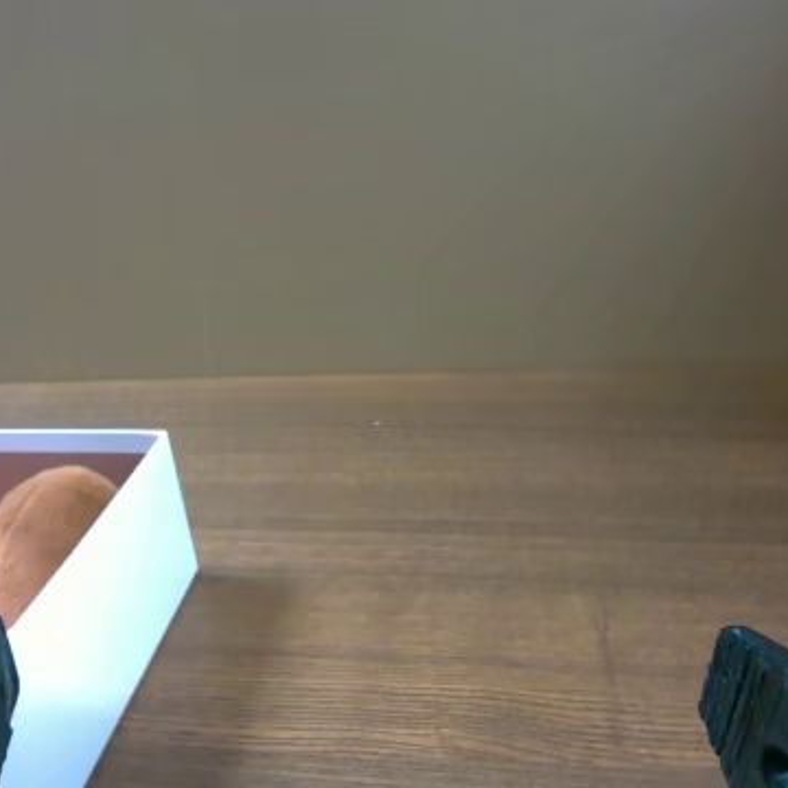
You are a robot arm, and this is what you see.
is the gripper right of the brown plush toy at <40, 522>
yes
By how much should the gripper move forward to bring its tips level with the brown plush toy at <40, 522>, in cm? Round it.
18 cm
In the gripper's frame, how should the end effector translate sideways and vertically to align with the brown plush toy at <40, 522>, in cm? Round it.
left by 15 cm; down by 11 cm
